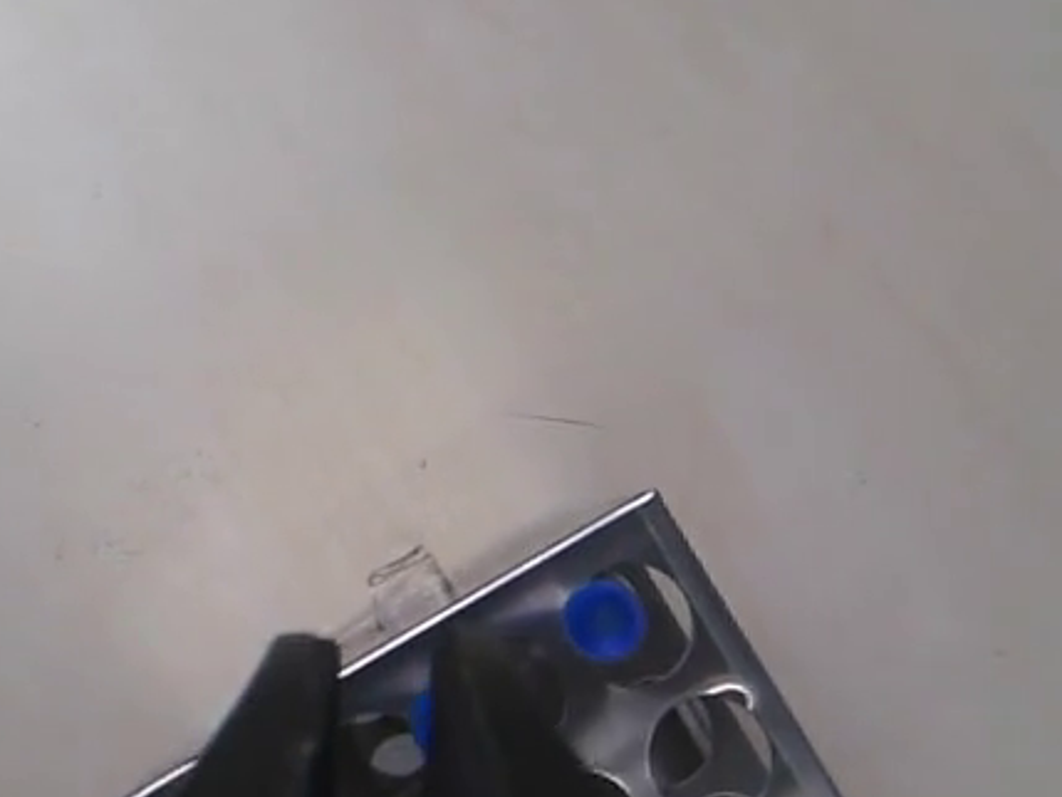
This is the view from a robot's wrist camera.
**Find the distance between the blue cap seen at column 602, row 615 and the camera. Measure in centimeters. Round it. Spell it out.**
Eighteen centimetres

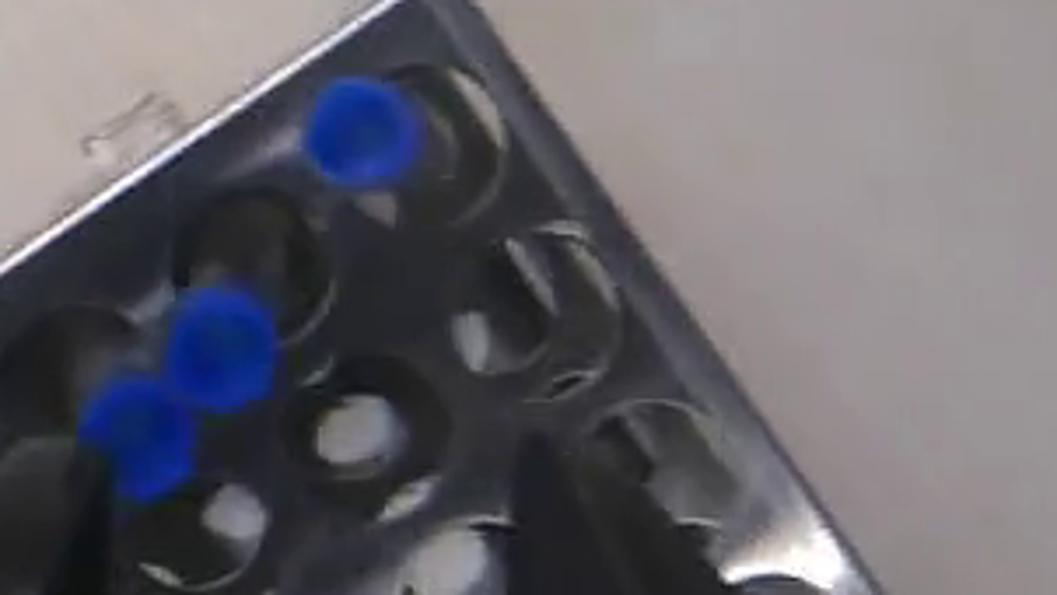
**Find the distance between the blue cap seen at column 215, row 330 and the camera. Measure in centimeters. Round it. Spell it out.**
Eighteen centimetres

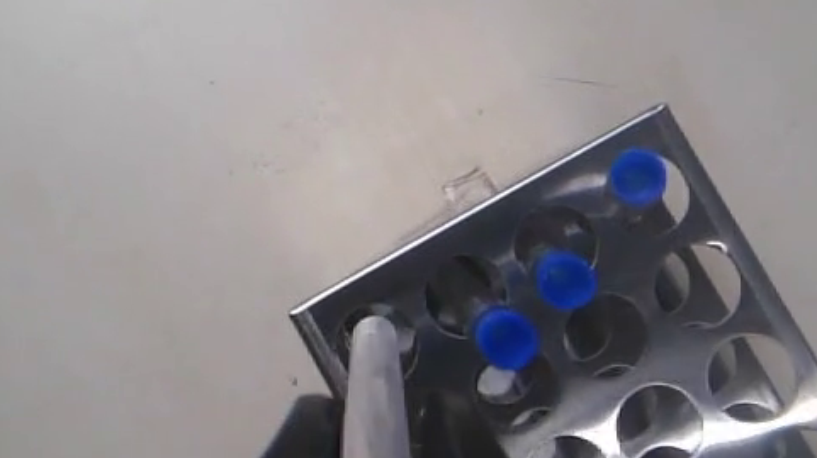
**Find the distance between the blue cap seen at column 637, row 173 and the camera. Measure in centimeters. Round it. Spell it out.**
Eighteen centimetres

